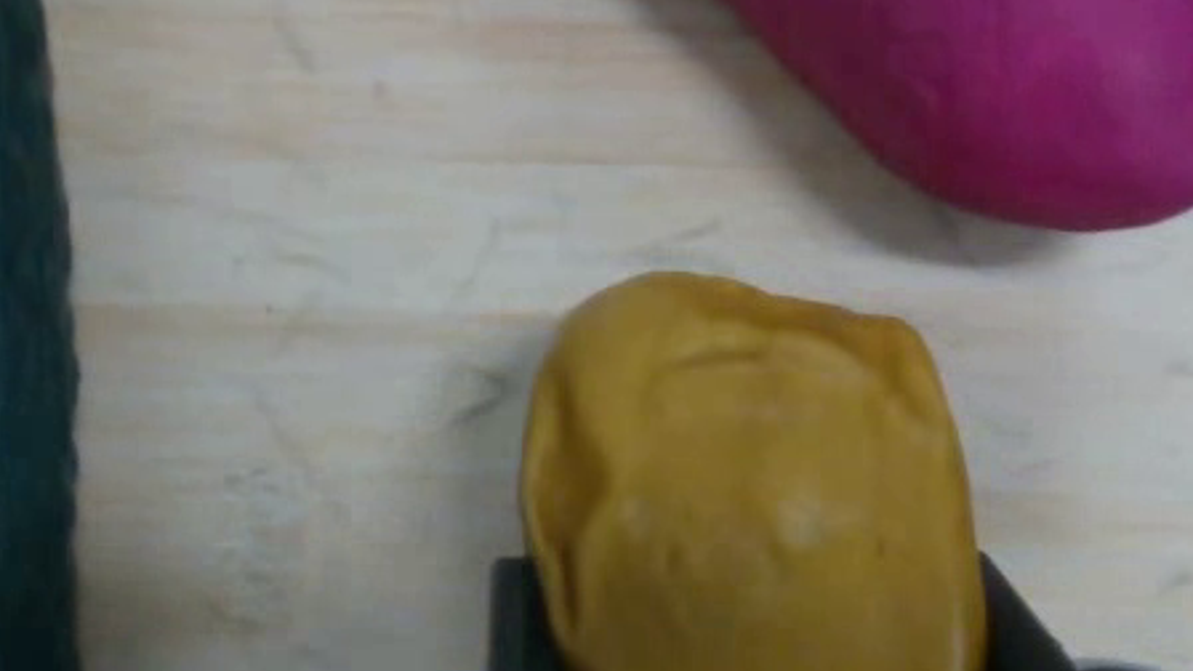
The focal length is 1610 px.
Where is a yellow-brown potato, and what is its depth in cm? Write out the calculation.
Position in the image: (749, 496)
Endpoints: (544, 580), (978, 580)
Span in pixels = 978 - 544 = 434 px
True span: about 4.5 cm
Distance = focal length * true span / span in pixels = 1610 * 4.5 / 434 = 16.7 cm
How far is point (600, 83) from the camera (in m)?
0.216
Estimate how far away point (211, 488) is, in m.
0.211
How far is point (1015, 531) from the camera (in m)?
0.206
